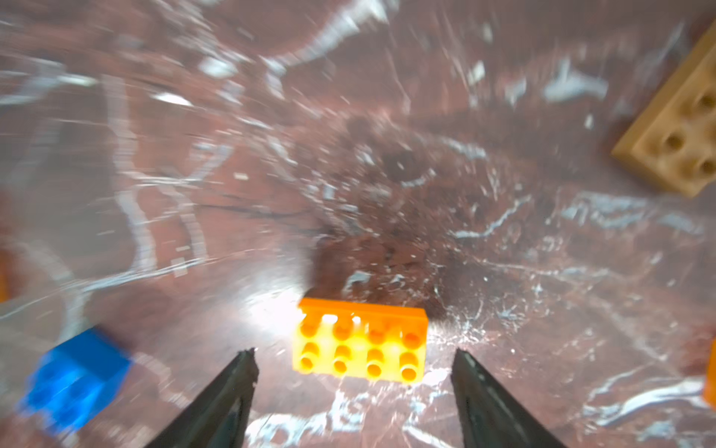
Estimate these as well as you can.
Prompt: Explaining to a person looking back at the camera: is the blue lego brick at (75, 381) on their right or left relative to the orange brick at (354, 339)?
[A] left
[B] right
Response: B

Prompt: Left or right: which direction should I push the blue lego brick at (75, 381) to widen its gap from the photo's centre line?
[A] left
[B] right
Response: A

